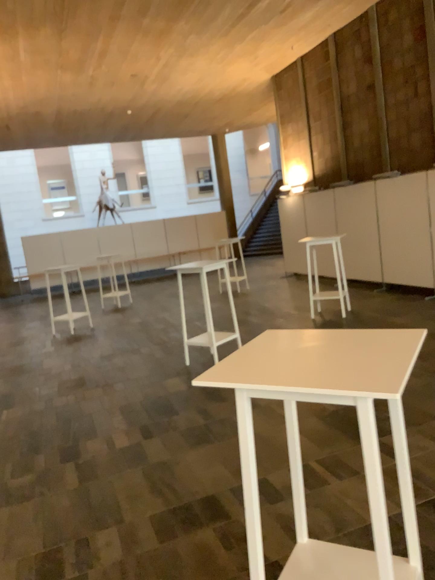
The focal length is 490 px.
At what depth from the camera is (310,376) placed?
1384 millimetres

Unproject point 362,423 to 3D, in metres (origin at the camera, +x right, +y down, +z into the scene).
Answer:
(0.40, 0.38, 1.33)

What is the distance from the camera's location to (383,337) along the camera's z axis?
1.61 meters

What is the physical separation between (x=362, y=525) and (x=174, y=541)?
0.98 meters

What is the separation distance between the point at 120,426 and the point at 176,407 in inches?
20.4

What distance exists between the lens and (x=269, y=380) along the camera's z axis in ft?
4.49

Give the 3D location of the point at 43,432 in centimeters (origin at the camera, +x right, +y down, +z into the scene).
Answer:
(-151, 130, 425)

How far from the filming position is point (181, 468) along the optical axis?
328 centimetres

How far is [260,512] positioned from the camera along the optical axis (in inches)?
100

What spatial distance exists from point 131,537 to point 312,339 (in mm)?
1740

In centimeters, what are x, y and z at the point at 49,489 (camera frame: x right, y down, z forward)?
(-112, 138, 328)

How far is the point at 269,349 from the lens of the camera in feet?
5.45

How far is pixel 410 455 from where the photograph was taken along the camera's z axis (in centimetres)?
293

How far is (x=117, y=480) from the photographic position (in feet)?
10.7

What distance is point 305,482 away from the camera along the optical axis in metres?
2.87

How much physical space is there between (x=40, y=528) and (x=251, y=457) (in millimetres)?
1973
